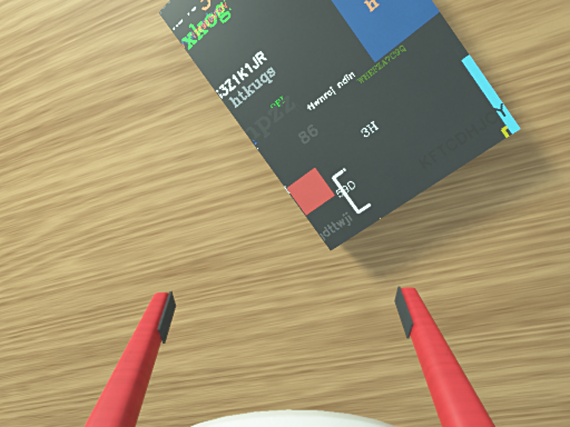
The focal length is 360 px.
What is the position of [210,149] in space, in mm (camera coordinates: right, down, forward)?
(-57, -49, 273)

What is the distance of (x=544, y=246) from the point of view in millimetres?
239

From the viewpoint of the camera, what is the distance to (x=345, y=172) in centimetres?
22.5

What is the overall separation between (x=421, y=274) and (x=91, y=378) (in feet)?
1.03

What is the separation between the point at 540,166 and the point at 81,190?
0.34m

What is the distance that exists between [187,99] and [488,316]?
10.67 inches

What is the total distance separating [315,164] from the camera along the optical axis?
22.8 centimetres

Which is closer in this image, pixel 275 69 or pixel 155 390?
pixel 275 69

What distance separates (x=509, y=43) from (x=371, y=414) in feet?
0.93

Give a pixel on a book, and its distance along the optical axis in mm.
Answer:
[345, 98], 217 mm

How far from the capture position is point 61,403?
351 mm

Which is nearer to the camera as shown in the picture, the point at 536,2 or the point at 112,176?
the point at 536,2

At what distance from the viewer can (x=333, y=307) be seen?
0.28m

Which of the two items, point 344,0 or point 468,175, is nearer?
point 344,0

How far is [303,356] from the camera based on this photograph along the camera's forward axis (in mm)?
290

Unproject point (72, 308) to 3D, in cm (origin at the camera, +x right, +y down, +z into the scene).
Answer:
(-19.4, 8.7, 32.7)

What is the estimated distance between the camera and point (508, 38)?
0.22 metres

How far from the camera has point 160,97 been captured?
27.3 centimetres
